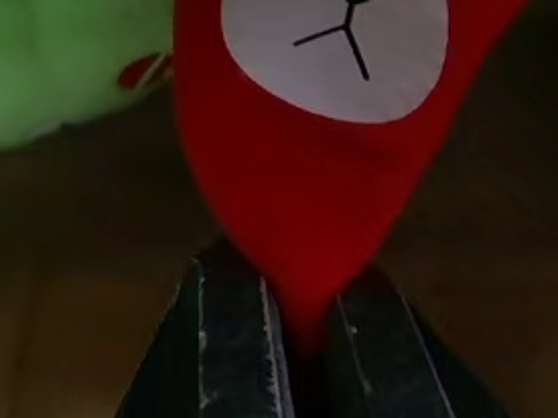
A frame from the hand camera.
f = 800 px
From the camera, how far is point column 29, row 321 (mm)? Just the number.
133

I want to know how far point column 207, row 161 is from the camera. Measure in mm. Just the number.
86

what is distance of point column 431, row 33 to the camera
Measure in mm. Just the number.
86

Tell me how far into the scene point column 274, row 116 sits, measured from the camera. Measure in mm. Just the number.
85

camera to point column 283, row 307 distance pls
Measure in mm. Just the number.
82

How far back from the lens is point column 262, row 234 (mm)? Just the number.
84

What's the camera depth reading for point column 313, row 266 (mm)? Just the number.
83

